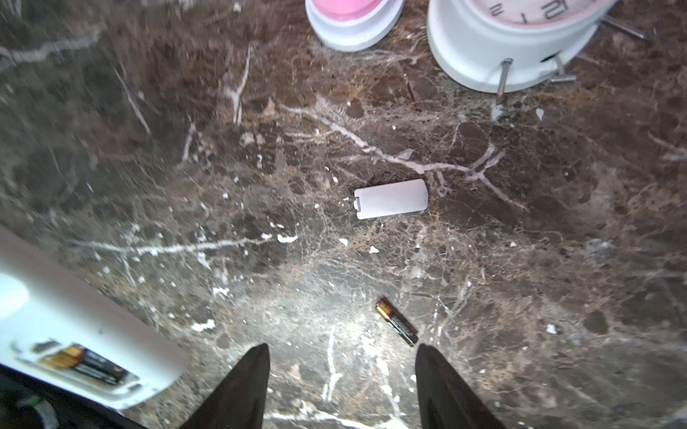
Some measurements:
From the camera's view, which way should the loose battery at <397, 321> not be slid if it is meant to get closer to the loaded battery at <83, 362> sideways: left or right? right
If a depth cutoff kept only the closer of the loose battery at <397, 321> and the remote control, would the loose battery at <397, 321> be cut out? yes
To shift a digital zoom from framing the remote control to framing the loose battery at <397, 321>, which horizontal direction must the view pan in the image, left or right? right
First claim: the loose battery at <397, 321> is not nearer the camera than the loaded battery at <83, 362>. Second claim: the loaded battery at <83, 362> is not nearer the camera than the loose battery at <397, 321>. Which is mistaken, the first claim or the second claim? the second claim
